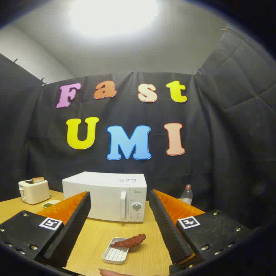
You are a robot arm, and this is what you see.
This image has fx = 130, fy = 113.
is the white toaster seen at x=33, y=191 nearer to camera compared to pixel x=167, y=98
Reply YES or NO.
YES
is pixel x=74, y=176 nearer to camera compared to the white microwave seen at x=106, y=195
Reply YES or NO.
NO
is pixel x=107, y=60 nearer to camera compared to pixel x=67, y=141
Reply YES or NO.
NO
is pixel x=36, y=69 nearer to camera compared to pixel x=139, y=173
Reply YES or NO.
NO
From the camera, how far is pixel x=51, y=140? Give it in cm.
about 92.4 cm
